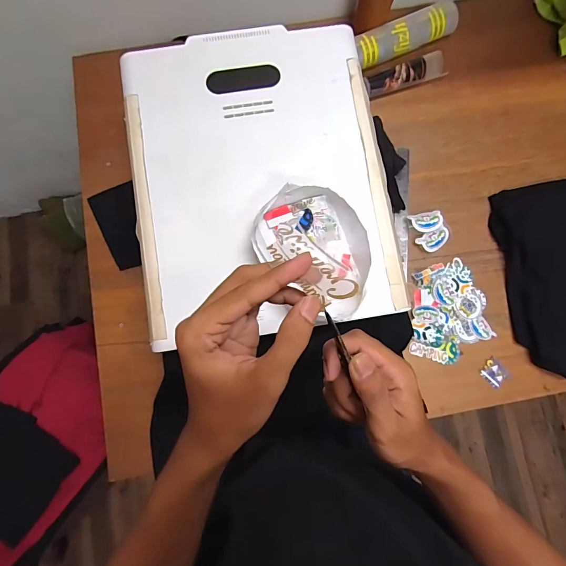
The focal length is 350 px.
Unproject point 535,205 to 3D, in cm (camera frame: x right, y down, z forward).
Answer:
(48.9, -14.9, 68.3)

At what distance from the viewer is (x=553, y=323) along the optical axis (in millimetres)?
649

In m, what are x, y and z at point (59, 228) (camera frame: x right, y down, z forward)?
(-0.925, -0.227, 1.458)

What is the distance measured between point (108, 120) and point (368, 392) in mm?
808

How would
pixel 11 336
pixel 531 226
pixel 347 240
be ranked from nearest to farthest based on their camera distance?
pixel 347 240
pixel 531 226
pixel 11 336

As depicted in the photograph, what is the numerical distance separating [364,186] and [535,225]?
37.5 cm

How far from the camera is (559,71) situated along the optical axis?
0.787 m

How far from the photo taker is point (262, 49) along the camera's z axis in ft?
1.964

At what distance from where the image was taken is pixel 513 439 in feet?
4.663

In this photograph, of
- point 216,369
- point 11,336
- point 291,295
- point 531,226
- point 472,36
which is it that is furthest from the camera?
point 11,336

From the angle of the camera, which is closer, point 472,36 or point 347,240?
point 347,240

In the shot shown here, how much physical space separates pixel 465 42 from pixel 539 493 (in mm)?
1652

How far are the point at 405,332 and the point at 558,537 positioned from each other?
149.1 centimetres

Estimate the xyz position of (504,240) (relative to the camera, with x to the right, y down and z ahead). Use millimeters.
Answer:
(453, -87, 723)

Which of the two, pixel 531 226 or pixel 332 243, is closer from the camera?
pixel 332 243

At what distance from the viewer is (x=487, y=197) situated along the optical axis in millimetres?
741

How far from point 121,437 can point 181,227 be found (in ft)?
1.409

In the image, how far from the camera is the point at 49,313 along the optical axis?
1.444m

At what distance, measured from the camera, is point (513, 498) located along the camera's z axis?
1384 millimetres

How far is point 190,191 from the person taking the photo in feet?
1.802

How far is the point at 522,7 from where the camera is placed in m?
0.814

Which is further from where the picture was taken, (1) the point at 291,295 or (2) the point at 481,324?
(2) the point at 481,324

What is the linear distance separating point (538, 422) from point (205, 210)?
160.1cm
